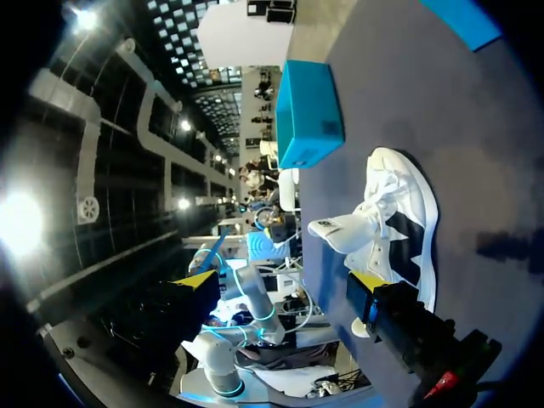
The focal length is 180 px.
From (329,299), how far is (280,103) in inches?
32.92

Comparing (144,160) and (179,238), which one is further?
(179,238)

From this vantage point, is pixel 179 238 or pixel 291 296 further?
pixel 179 238

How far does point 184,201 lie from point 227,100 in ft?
15.05

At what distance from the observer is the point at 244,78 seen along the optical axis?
5.45 m

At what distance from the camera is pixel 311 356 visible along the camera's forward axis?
213.9cm

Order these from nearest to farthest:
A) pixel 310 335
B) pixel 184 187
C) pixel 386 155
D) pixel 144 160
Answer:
pixel 386 155
pixel 310 335
pixel 144 160
pixel 184 187

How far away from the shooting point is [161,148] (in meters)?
5.09

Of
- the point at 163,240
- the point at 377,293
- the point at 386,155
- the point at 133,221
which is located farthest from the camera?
the point at 163,240

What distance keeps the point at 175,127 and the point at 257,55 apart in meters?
4.20

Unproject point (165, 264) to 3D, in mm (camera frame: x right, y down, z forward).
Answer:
(-4403, 2074, 5365)

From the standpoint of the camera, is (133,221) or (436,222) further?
(133,221)

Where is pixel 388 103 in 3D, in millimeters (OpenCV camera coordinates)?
(193, -194, 244)

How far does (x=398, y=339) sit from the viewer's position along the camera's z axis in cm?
4.5

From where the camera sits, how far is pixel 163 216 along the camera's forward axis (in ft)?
17.87

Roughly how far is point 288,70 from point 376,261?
21.25 inches

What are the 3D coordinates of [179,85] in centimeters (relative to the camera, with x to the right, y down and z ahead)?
(-423.7, -503.7, 506.7)

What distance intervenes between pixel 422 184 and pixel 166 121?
745.3 cm

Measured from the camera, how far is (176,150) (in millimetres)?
5955

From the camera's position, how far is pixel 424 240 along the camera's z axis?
7.17 inches

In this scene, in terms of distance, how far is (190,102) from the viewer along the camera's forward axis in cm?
604.7

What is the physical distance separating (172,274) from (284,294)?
4.53 m

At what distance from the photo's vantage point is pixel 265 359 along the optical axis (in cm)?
215.8
